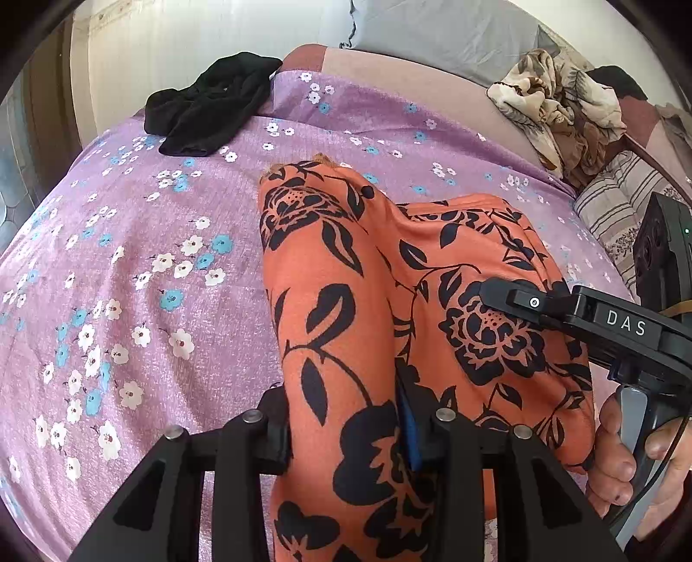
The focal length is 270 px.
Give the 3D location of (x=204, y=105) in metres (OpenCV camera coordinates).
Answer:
(-0.250, -0.343, 0.332)

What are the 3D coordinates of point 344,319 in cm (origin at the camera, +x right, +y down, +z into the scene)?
(0.0, 0.8, 9.7)

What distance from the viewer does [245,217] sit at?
259 millimetres

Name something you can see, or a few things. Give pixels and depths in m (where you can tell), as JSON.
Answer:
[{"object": "bare pinkish-brown mattress", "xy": [432, 82], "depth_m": 0.422}, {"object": "purple sheet", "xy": [143, 241], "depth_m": 0.213}, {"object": "grey pillow", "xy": [437, 30]}, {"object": "crumpled beige leaf-print cloth", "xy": [558, 103]}]

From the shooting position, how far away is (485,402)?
0.14 meters

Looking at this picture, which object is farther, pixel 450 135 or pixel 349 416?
pixel 450 135

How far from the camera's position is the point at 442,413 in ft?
0.25

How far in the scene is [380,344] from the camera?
97mm

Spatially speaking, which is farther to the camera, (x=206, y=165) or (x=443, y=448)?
(x=206, y=165)

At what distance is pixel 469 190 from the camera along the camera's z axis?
0.39 metres

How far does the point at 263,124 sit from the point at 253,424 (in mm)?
506

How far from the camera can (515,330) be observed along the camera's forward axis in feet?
0.46

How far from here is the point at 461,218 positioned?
7.48 inches

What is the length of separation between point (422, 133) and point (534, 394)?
20.92 inches

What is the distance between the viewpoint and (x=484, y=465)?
0.06 m

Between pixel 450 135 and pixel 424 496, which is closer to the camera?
pixel 424 496

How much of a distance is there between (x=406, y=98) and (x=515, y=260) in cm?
45.4

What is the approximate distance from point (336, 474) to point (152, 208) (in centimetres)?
33.7
